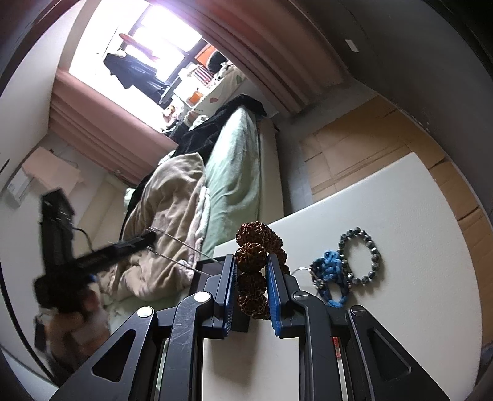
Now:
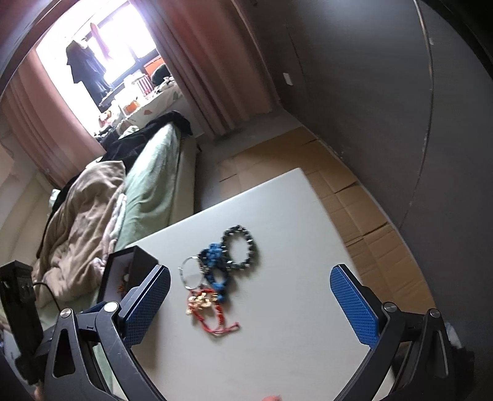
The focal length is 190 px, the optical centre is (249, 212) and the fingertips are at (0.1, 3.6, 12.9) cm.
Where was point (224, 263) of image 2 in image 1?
[344, 278]
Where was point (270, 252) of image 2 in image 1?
[394, 262]
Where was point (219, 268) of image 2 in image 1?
[338, 284]
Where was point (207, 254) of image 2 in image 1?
[323, 265]
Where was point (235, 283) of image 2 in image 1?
[356, 302]
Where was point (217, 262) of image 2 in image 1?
[337, 277]
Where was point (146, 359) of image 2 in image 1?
[238, 374]
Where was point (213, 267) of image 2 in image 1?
[329, 281]
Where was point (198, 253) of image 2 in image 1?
[311, 264]
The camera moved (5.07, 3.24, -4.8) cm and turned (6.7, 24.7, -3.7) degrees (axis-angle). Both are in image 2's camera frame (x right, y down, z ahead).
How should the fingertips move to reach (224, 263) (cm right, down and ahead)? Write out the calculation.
Match in image 1: (344, 278)
Lens distortion: too large to triangulate
Depth by eye ≈ 25.1 cm
Right of the camera ≈ -3.4 cm
Down from the camera ≈ 6.9 cm
Offset = (right, down, depth) − fingertips = (-3.4, 6.9, 25.1) − (0.1, 3.6, 12.9) = (-3.5, 3.3, 12.2) cm
Is that point where the fingertips would close? no
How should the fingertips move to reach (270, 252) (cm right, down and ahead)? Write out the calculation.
Match in image 1: (394, 262)
Lens distortion: too large to triangulate
Depth by eye ≈ 24.8 cm
Right of the camera ≈ 2.9 cm
Down from the camera ≈ 5.4 cm
Offset = (right, down, depth) − fingertips = (2.9, 5.4, 24.8) − (0.1, 3.6, 12.9) = (2.8, 1.8, 11.9) cm
Is that point where the fingertips would close? no
